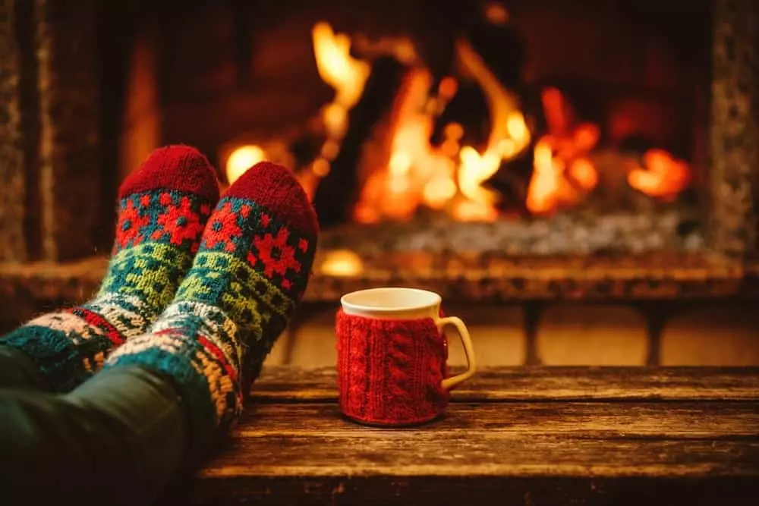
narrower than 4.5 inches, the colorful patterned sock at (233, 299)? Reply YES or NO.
YES
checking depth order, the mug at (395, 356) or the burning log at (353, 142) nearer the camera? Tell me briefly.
The mug.
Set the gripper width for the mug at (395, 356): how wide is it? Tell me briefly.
My estimate is 4.0 inches.
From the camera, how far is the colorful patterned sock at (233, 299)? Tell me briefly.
About 35.3 inches.
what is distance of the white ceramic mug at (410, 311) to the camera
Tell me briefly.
It's about 32.8 inches away.
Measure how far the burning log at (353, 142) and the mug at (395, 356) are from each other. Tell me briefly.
approx 30.7 inches
